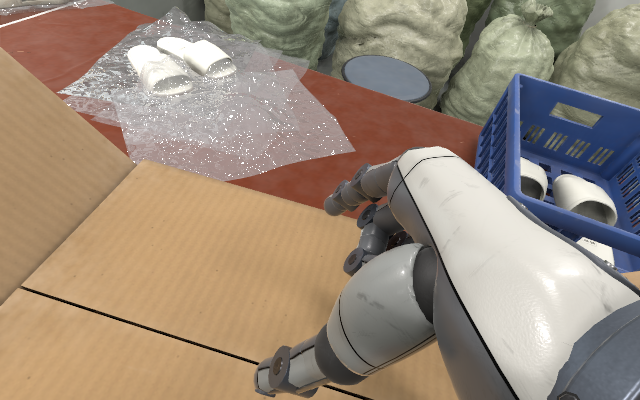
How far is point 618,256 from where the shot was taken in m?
0.624

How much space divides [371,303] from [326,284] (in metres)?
0.163

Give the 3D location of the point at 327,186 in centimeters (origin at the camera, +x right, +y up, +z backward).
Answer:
(1.4, 2.6, -66.1)

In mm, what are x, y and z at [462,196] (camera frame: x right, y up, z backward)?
(42, 1, -101)

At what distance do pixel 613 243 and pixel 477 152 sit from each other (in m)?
0.360

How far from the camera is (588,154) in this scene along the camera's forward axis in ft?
2.500

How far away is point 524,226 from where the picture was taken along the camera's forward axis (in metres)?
0.086

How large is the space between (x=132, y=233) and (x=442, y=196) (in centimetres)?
24.4

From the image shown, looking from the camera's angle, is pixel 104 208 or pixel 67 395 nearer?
pixel 67 395

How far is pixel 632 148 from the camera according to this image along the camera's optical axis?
0.709 meters

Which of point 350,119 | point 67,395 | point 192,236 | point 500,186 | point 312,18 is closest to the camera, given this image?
point 67,395

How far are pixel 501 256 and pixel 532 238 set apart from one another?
10 millimetres

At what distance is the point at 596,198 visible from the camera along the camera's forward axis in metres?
0.640

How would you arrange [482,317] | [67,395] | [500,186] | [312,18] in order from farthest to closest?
1. [312,18]
2. [500,186]
3. [67,395]
4. [482,317]

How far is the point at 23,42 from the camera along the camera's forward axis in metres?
0.852

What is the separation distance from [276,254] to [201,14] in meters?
2.479

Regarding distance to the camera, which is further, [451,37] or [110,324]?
[451,37]

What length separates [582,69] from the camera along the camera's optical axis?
1.610 metres

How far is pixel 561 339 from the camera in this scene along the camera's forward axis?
0.062 meters

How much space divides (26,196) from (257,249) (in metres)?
0.167

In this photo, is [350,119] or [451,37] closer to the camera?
[350,119]

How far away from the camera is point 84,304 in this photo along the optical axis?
0.740ft

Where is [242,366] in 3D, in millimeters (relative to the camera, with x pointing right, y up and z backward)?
(-48, -102, -213)
